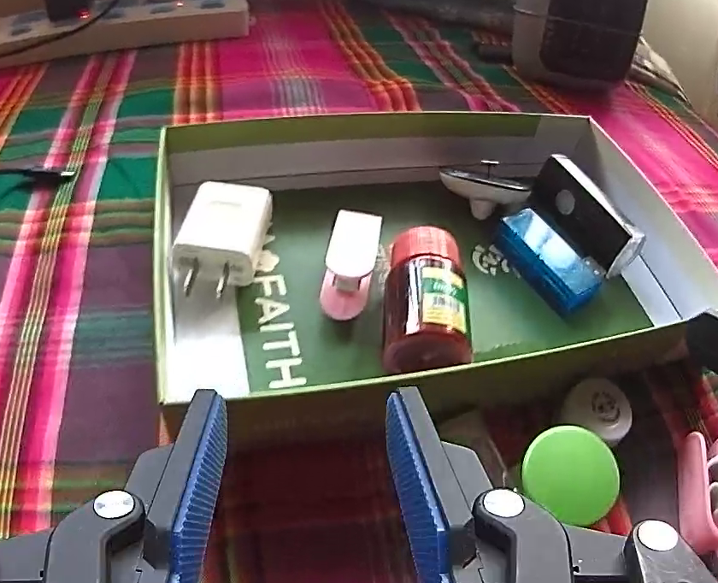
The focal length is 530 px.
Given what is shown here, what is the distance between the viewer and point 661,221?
0.243 meters

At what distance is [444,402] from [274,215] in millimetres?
123

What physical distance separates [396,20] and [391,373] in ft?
1.335

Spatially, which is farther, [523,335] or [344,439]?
[523,335]

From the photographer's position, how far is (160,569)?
0.067m

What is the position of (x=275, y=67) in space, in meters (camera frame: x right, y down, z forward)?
(-0.059, -0.165, 0.360)

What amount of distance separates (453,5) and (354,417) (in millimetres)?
458

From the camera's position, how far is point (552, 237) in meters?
0.233

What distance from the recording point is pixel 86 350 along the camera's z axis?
0.181 metres

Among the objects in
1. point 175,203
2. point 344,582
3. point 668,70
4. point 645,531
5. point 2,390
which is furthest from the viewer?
point 668,70

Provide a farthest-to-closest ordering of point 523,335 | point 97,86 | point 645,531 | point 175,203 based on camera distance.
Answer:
point 97,86, point 175,203, point 523,335, point 645,531

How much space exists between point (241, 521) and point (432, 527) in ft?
0.301

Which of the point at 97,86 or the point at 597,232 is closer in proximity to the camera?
the point at 597,232

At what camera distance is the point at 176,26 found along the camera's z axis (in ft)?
1.204

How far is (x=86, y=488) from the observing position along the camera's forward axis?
0.146 m

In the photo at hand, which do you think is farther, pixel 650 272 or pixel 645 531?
pixel 650 272

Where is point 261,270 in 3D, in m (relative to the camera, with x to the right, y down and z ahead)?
(-0.041, -0.009, 0.217)

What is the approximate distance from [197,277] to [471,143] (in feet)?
0.536

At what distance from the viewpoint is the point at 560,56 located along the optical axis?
0.375m

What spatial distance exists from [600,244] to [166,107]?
0.862ft

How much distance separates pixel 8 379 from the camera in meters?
0.166

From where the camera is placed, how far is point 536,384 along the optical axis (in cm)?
17.8

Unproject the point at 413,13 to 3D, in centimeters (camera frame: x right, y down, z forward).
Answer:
(6.1, -27.8, 47.7)
